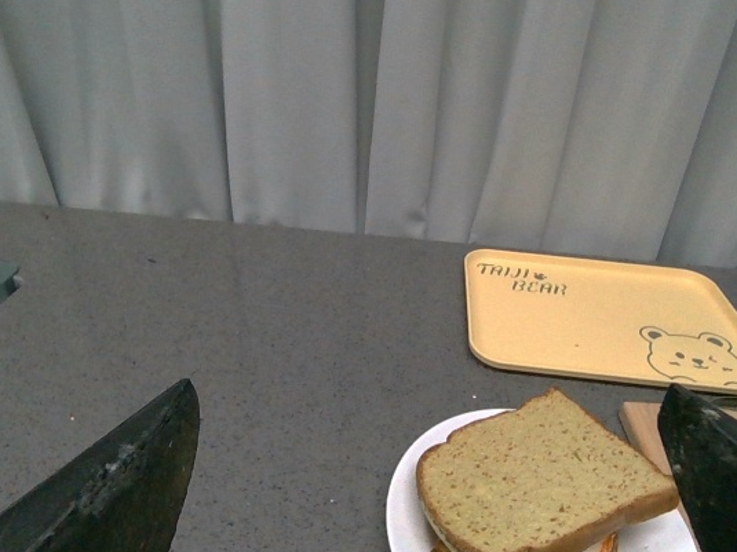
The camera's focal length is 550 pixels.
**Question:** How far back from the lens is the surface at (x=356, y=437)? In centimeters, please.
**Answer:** ~44.8 centimeters

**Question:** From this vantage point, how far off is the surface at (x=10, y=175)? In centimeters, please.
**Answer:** ~77.2 centimeters

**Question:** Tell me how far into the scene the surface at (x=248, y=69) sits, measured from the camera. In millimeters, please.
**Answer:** ~661 millimeters

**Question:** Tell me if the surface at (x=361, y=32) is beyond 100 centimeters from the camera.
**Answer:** no

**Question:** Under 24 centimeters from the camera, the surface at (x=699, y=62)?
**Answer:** no

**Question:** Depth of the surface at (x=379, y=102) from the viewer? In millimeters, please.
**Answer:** ~660 millimeters

